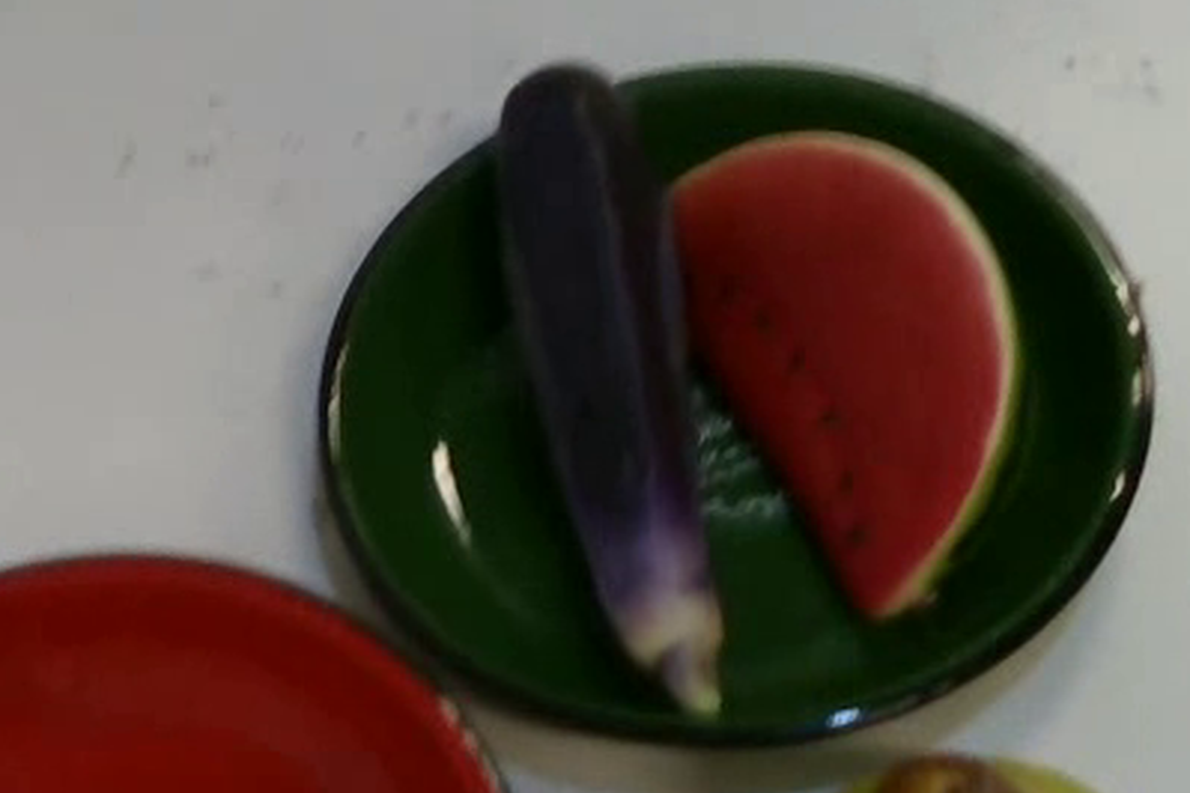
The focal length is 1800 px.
| the green plate at (448,460) depth from viewpoint | 531 mm. |
| pixel of the eggplant | (600,341) |
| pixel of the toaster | No toaster in view. |
